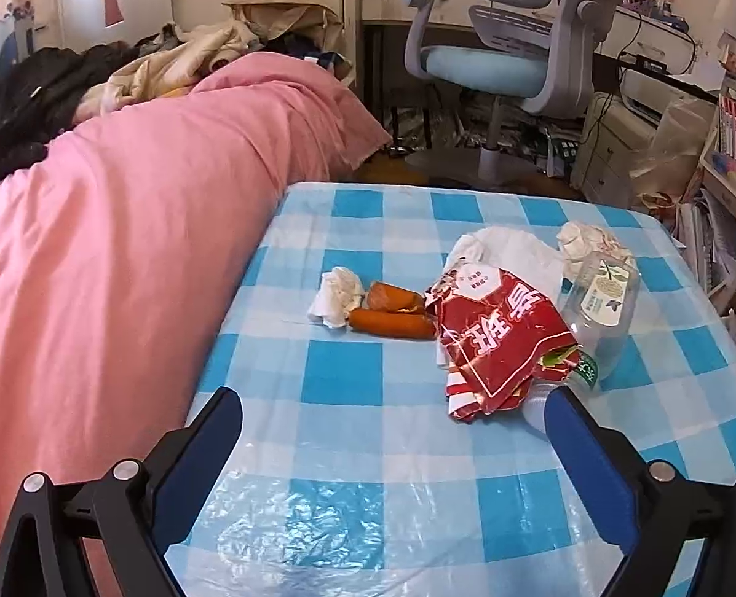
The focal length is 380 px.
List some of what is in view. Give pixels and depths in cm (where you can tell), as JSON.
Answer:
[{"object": "bed", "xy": [56, 285]}, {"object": "worktop", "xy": [369, 378], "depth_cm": 26.2}, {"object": "blue-checked table", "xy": [382, 507], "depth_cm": 19.6}]

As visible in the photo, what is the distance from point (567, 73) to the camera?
50.9 centimetres

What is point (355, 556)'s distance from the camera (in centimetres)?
17.3

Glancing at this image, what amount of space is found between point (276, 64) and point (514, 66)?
1.515 ft

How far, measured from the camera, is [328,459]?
218 millimetres

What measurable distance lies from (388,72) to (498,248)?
1482mm

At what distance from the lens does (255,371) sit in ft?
0.857

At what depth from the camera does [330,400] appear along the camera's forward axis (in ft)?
0.813

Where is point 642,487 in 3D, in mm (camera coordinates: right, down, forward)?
(60, 44, 60)

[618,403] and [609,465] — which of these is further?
[618,403]

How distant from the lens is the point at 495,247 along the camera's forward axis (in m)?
0.342

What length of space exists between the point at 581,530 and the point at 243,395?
0.238 m

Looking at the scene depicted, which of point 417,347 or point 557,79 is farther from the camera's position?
point 557,79

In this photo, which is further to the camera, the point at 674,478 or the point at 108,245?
the point at 108,245

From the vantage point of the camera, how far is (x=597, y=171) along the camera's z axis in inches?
43.14

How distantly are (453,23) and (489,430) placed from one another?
3.907 feet

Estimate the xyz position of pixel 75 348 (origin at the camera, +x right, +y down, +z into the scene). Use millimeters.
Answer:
(-212, 38, 212)

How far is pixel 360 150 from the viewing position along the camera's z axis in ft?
2.431
